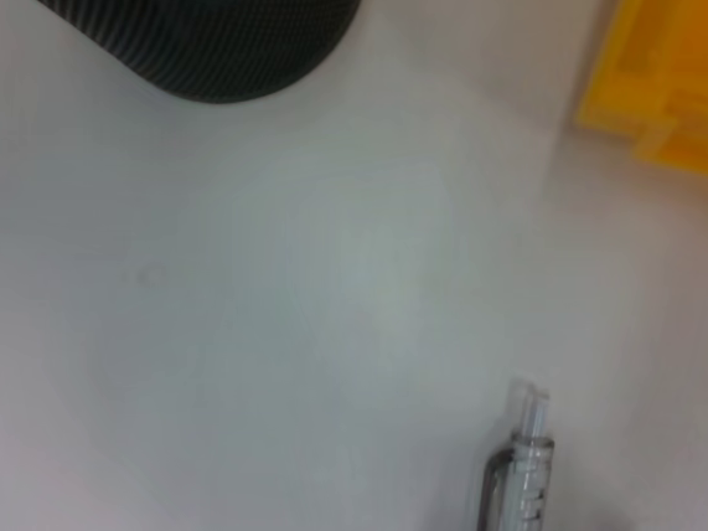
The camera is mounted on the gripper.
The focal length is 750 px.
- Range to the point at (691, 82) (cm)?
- 13.4 centimetres, roughly.
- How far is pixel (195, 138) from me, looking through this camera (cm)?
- Maybe 20.8 centimetres.
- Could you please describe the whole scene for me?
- A mostly empty, pale grey-white surface fills the view. A dark object with a ridged texture enters at the top left, and part of a yellow-orange plastic item shows at the top right. A transparent pen-like object with a clip pokes in from the bottom edge, right of centre.
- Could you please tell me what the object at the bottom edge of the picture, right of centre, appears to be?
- A clear pen with a clip
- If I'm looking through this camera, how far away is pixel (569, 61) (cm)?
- The depth is 19.7 centimetres.
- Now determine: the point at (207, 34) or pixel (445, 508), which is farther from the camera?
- Probably pixel (445, 508).
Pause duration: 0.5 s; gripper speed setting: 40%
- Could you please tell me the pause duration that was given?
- 0.5 s
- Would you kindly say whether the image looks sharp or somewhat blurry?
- Somewhat blurry
